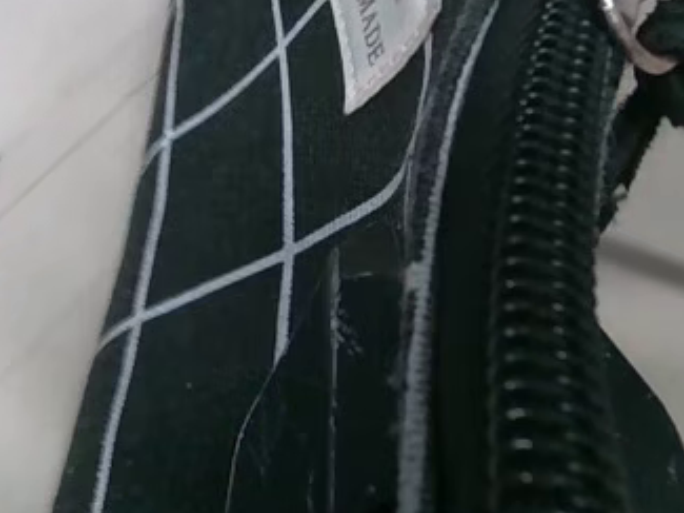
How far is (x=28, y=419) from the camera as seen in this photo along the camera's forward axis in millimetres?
153

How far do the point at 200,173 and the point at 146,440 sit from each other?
0.177ft

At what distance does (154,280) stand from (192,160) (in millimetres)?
27

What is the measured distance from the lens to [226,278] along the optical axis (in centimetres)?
14.4

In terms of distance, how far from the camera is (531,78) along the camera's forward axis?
68 mm

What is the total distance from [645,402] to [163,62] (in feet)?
0.53

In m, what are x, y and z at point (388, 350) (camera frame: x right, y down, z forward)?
(0.004, 0.007, 0.066)

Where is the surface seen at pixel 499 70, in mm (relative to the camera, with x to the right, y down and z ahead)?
(14, -16, 70)

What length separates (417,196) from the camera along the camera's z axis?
7.1 cm

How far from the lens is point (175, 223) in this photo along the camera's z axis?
164mm

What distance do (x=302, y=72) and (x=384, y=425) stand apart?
92mm

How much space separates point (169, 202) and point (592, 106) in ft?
0.38

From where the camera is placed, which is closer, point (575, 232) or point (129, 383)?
point (575, 232)

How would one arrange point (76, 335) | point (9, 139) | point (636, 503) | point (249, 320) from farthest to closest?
point (9, 139) → point (76, 335) → point (249, 320) → point (636, 503)

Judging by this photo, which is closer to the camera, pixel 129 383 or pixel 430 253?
pixel 430 253

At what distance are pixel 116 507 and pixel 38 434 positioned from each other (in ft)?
0.08

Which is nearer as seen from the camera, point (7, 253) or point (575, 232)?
point (575, 232)

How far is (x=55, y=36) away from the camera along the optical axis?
23.1 cm

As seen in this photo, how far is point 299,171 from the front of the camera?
0.442 ft

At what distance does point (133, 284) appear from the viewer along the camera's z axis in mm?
162

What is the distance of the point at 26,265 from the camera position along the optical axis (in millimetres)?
179

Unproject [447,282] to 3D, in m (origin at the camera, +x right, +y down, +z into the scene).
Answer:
(0.008, 0.002, 0.064)

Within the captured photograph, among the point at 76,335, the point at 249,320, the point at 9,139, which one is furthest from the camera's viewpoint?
the point at 9,139
